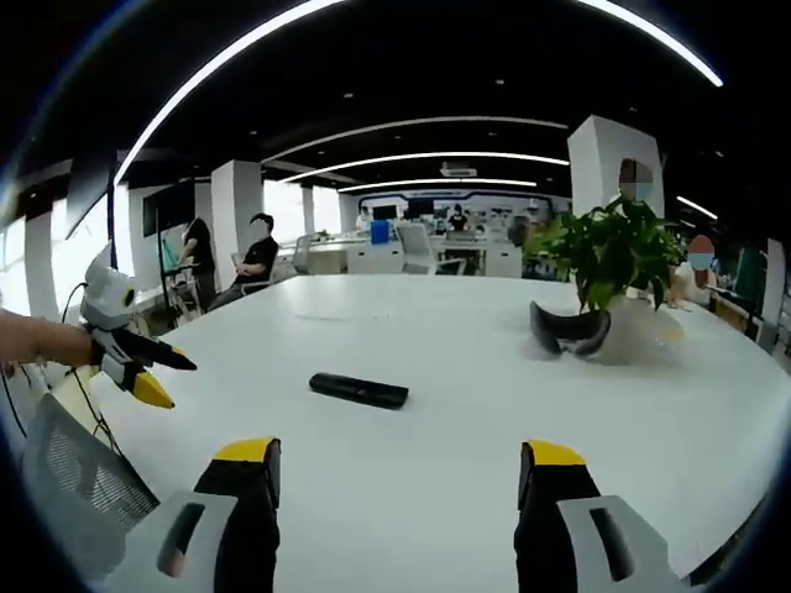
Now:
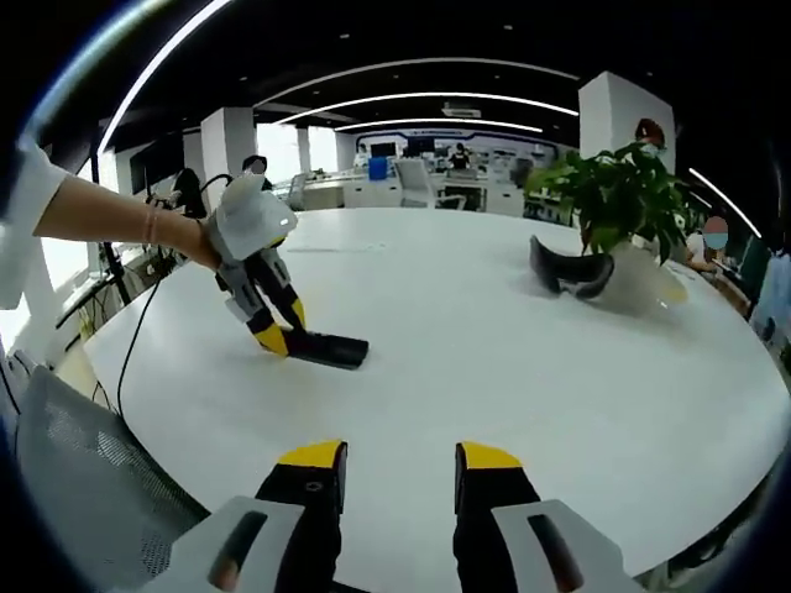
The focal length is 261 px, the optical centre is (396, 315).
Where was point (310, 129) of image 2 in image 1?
[315, 189]
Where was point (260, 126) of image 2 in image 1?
[267, 183]
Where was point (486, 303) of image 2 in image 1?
[490, 370]
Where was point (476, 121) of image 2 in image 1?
[473, 180]
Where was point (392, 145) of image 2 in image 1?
[393, 207]
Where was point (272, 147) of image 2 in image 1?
[278, 206]
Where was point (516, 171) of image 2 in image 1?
[513, 228]
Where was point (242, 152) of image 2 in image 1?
[250, 208]
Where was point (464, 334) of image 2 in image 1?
[470, 401]
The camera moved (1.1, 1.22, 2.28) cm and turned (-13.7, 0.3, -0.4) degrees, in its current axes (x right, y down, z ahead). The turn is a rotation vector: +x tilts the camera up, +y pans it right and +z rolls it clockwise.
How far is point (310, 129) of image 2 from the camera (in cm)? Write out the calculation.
In image 1: (315, 189)
Lens distortion: too large to triangulate
Estimated depth ≈ 418.9 cm
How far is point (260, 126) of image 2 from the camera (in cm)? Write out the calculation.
In image 1: (267, 183)
Lens distortion: too large to triangulate
Estimated depth ≈ 320.8 cm
